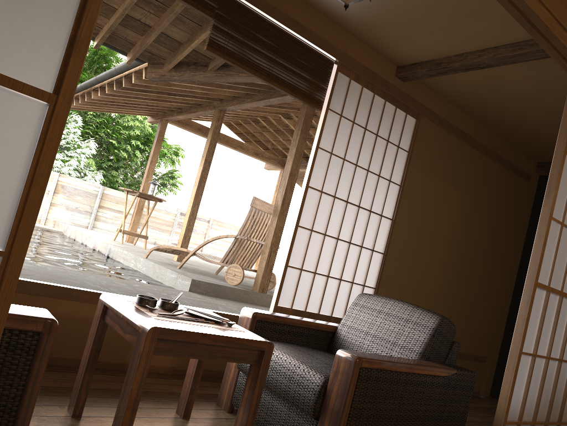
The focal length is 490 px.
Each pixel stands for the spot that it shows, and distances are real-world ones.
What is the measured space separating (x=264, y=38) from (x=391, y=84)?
3.75 ft

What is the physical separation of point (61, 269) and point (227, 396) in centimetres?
160

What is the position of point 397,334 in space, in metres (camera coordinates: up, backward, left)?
(-0.59, -2.57, -0.60)

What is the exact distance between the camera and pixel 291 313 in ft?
11.3

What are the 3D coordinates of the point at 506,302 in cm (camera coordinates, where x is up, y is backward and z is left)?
(-83, -518, -236)

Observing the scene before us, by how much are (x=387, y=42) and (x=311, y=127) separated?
3829 millimetres

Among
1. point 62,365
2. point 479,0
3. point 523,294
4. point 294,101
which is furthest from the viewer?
point 294,101

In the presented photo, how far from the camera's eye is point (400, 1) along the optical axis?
9.68 feet

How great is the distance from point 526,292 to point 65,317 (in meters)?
2.21

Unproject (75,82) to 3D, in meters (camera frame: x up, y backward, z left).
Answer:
(0.26, -0.92, 0.39)

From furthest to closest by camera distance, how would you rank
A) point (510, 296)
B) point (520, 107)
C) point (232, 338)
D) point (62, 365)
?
1. point (510, 296)
2. point (520, 107)
3. point (62, 365)
4. point (232, 338)

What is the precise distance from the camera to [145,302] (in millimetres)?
1938

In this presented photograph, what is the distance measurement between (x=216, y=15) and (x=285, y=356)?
2.03m

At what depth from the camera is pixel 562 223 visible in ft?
7.13

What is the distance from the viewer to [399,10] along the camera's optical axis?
120 inches

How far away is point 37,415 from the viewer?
1.90m

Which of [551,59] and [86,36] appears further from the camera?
[551,59]

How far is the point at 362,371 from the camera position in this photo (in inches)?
77.5

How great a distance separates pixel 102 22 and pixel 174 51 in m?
0.61

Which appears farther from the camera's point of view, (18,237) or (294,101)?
(294,101)

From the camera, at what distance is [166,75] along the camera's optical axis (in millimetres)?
4368

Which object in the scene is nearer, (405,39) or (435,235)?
(405,39)

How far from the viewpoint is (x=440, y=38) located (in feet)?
10.7
